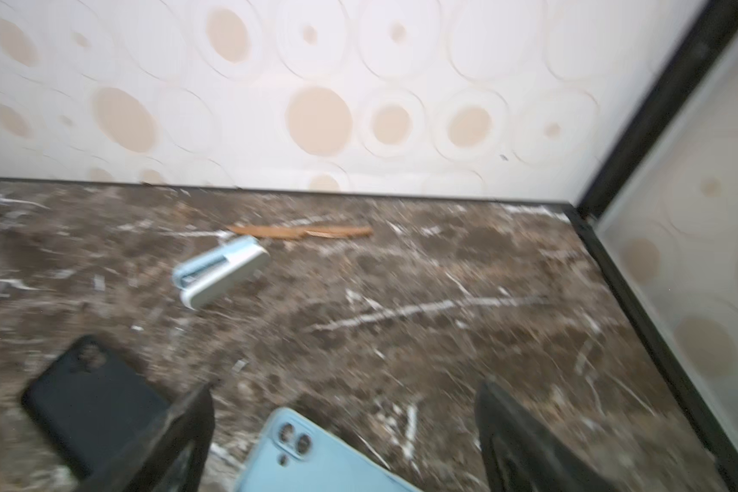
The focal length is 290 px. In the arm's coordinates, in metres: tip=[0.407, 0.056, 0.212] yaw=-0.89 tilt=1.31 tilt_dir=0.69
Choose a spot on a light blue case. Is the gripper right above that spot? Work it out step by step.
Light blue case: pixel (334, 469)
Going straight down, the gripper lands: below the picture
Gap right in the picture ~ -0.014 m
Gap up in the picture ~ 0.016 m
Picture right, in the arm's axes = (cos(yaw), sin(yaw)) = (cos(-0.89), sin(-0.89)) = (0.629, -0.777)
Picture up, in the arm's axes = (-sin(yaw), cos(yaw)) = (0.777, 0.629)
Move = gap right * picture right + gap up * picture up = -0.014 * (0.629, -0.777) + 0.016 * (0.777, 0.629) = (0.004, 0.021) m
Target = tip + move = (0.407, 0.056) + (0.004, 0.021) = (0.411, 0.077) m
Distance to move = sqrt(0.004**2 + 0.021**2) = 0.021 m
Lined up (within 0.02 m)? 0.021 >= 0.02, so no
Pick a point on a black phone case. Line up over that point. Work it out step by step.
Black phone case: pixel (91, 403)
Going straight down, the gripper lands: below the picture
Gap right in the picture ~ -0.245 m
Gap up in the picture ~ 0.067 m
Picture right, in the arm's axes = (cos(yaw), sin(yaw)) = (cos(-0.89), sin(-0.89)) = (0.629, -0.777)
Picture up, in the arm's axes = (-sin(yaw), cos(yaw)) = (0.777, 0.629)
Move = gap right * picture right + gap up * picture up = -0.245 * (0.629, -0.777) + 0.067 * (0.777, 0.629) = (-0.102, 0.233) m
Target = tip + move = (0.407, 0.056) + (-0.102, 0.233) = (0.305, 0.289) m
Distance to move = sqrt((-0.102)**2 + 0.233**2) = 0.254 m
Lined up already (within 0.02 m)? 0.254 >= 0.02, so no
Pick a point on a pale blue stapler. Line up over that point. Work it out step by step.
Pale blue stapler: pixel (205, 276)
Going straight down, the gripper lands: below the picture
Gap right in the picture ~ -0.167 m
Gap up in the picture ~ 0.186 m
Picture right, in the arm's axes = (cos(yaw), sin(yaw)) = (cos(-0.89), sin(-0.89)) = (0.629, -0.777)
Picture up, in the arm's axes = (-sin(yaw), cos(yaw)) = (0.777, 0.629)
Move = gap right * picture right + gap up * picture up = -0.167 * (0.629, -0.777) + 0.186 * (0.777, 0.629) = (0.039, 0.247) m
Target = tip + move = (0.407, 0.056) + (0.039, 0.247) = (0.446, 0.303) m
Distance to move = sqrt(0.039**2 + 0.247**2) = 0.250 m
Lined up already (within 0.02 m)? 0.250 >= 0.02, so no
